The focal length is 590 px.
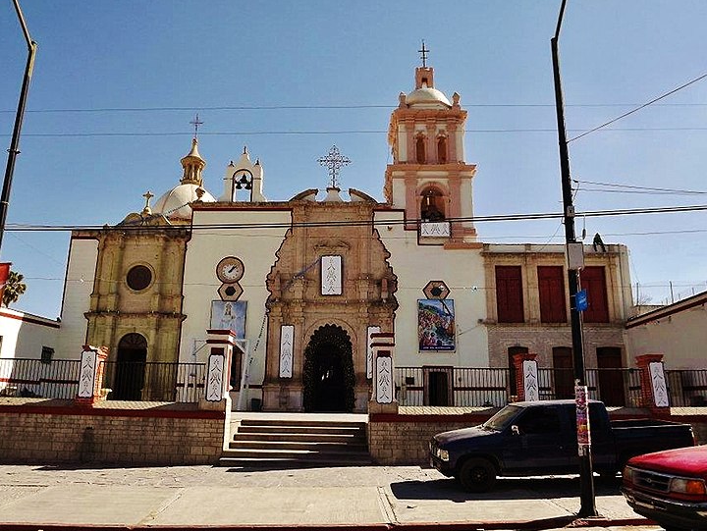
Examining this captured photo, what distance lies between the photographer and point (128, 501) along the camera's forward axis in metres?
10.1

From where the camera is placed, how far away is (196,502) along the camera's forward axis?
10.1 metres

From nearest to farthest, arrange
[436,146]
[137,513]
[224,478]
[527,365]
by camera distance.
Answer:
[137,513] → [224,478] → [527,365] → [436,146]

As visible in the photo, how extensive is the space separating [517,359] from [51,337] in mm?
20798

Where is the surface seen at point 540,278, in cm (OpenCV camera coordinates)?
(867, 59, 2744)

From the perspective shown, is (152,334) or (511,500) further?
(152,334)

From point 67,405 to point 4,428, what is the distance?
62.7 inches

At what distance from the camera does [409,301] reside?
26.8 meters

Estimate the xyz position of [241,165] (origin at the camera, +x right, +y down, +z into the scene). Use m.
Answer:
(-5.83, -5.19, 30.40)

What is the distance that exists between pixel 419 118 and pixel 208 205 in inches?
454

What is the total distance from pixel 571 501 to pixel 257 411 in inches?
648

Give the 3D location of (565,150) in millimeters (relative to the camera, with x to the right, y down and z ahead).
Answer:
(3652, -1984, 10198)

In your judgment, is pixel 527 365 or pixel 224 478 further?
pixel 527 365

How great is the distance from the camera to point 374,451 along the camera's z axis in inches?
571

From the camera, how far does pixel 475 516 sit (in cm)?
892

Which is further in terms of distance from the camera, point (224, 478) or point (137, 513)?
point (224, 478)

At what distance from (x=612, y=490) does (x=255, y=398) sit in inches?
656

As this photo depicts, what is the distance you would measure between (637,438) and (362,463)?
6079 mm

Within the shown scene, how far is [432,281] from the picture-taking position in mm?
27089

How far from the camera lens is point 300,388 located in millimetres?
25236

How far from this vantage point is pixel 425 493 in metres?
10.8

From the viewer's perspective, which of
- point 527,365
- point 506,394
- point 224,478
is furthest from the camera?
point 506,394

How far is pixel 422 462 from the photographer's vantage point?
1440 cm
